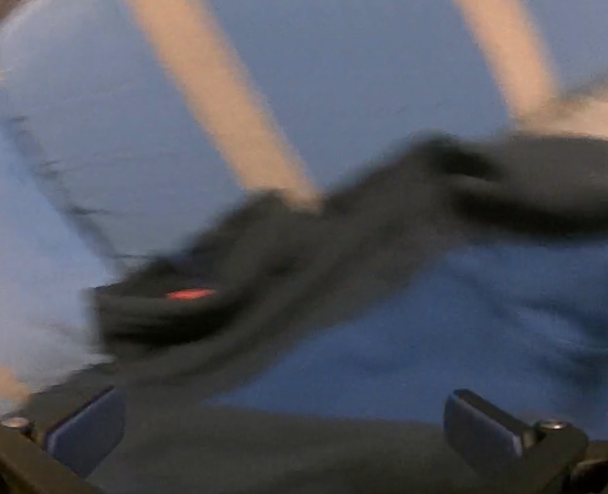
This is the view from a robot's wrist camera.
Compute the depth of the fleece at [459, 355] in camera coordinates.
282 mm

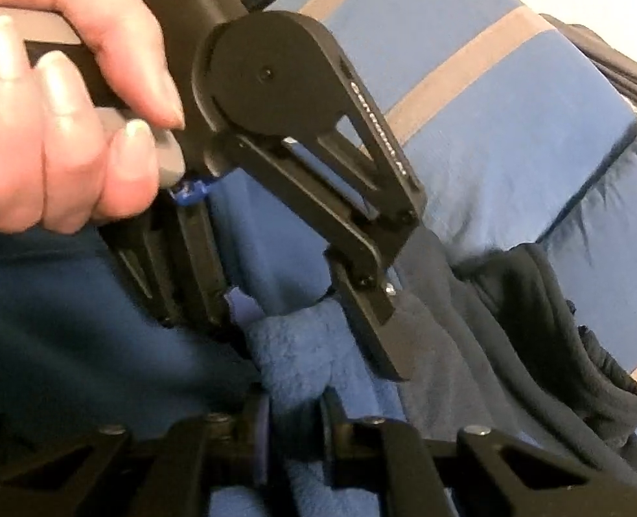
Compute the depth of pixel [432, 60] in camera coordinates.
514 mm

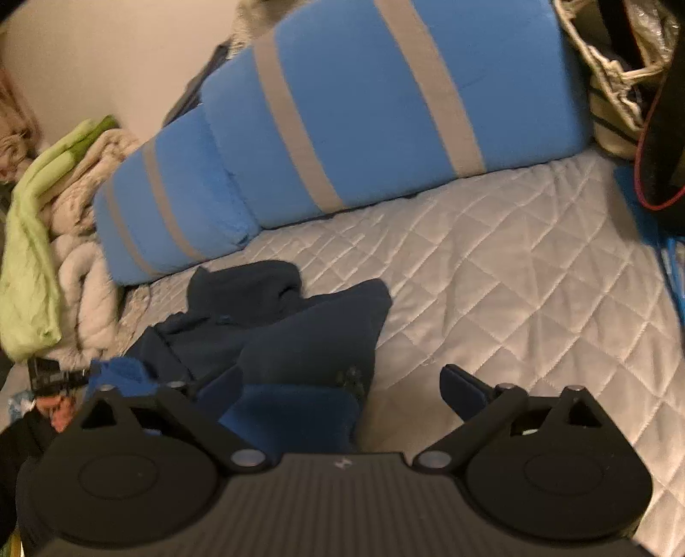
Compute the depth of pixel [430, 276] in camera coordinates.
310 mm

